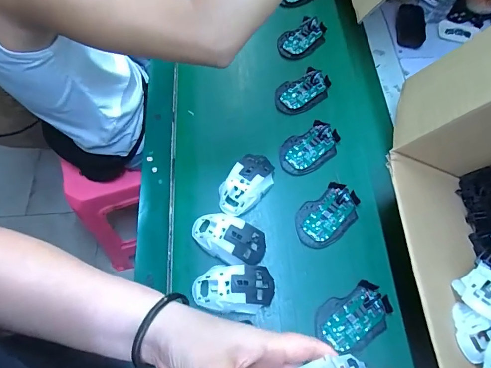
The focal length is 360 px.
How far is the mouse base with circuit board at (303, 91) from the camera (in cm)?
67.5
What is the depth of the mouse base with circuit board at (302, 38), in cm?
73.2
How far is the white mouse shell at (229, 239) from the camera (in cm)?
54.4
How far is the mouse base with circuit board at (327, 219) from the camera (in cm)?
56.8
